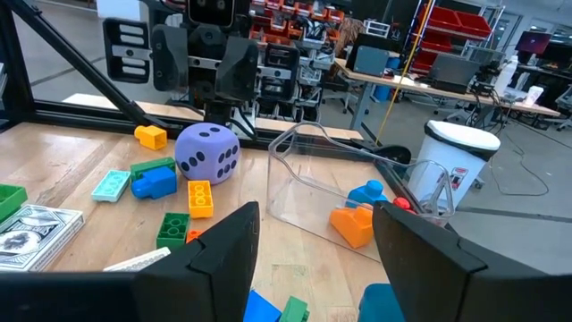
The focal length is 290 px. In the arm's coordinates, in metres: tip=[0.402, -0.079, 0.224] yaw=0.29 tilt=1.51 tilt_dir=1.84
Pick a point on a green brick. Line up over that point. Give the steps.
Green brick: pixel (172, 237)
Going straight down, the gripper lands: below the image
Error right in the image: about -0.115 m
Error up in the image: about 0.184 m
Image right, in the arm's axes = (cos(yaw), sin(yaw)) = (cos(0.29), sin(0.29)) = (0.958, 0.286)
Image up, in the arm's axes = (-sin(yaw), cos(yaw)) = (-0.286, 0.958)
Move = error right * image right + error up * image up = -0.115 * (0.958, 0.286) + 0.184 * (-0.286, 0.958) = (-0.163, 0.143) m
Target = tip + move = (0.402, -0.079) + (-0.163, 0.143) = (0.239, 0.064) m
Distance to move = sqrt((-0.163)^2 + 0.143^2) = 0.217 m
Already lined up (within 0.02 m)? 0.217 >= 0.02, so no
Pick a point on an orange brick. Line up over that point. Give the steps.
Orange brick: pixel (201, 206)
Going straight down, the gripper lands: below the image
Error right in the image: about -0.098 m
Error up in the image: about 0.249 m
Image right, in the arm's axes = (cos(yaw), sin(yaw)) = (cos(0.29), sin(0.29)) = (0.958, 0.286)
Image up, in the arm's axes = (-sin(yaw), cos(yaw)) = (-0.286, 0.958)
Move = error right * image right + error up * image up = -0.098 * (0.958, 0.286) + 0.249 * (-0.286, 0.958) = (-0.165, 0.211) m
Target = tip + move = (0.402, -0.079) + (-0.165, 0.211) = (0.237, 0.132) m
Distance to move = sqrt((-0.165)^2 + 0.211^2) = 0.268 m
Already lined up (within 0.02 m)? 0.268 >= 0.02, so no
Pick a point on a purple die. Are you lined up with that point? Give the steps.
Purple die: pixel (207, 150)
Going straight down, the gripper lands: below the image
Error right in the image: about -0.111 m
Error up in the image: about 0.322 m
Image right, in the arm's axes = (cos(yaw), sin(yaw)) = (cos(0.29), sin(0.29)) = (0.958, 0.286)
Image up, in the arm's axes = (-sin(yaw), cos(yaw)) = (-0.286, 0.958)
Move = error right * image right + error up * image up = -0.111 * (0.958, 0.286) + 0.322 * (-0.286, 0.958) = (-0.198, 0.277) m
Target = tip + move = (0.402, -0.079) + (-0.198, 0.277) = (0.204, 0.198) m
Distance to move = sqrt((-0.198)^2 + 0.277^2) = 0.340 m
Lined up (within 0.02 m)? 0.340 >= 0.02, so no
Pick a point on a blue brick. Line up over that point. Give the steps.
Blue brick: pixel (155, 184)
Going straight down, the gripper lands: below the image
Error right in the image: about -0.172 m
Error up in the image: about 0.275 m
Image right, in the arm's axes = (cos(yaw), sin(yaw)) = (cos(0.29), sin(0.29)) = (0.958, 0.286)
Image up, in the arm's axes = (-sin(yaw), cos(yaw)) = (-0.286, 0.958)
Move = error right * image right + error up * image up = -0.172 * (0.958, 0.286) + 0.275 * (-0.286, 0.958) = (-0.243, 0.214) m
Target = tip + move = (0.402, -0.079) + (-0.243, 0.214) = (0.159, 0.135) m
Distance to move = sqrt((-0.243)^2 + 0.214^2) = 0.324 m
Already lined up (within 0.02 m)? 0.324 >= 0.02, so no
